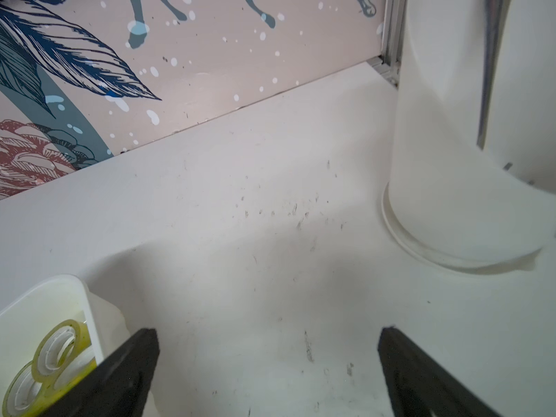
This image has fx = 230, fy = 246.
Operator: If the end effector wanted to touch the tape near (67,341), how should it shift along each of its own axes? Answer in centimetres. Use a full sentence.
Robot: The TCP reaches the tape near (67,341) after a tool-frame translation of 18.7 cm left, 11.5 cm down and 7.9 cm forward.
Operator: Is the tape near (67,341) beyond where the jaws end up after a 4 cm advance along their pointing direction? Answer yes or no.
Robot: Yes.
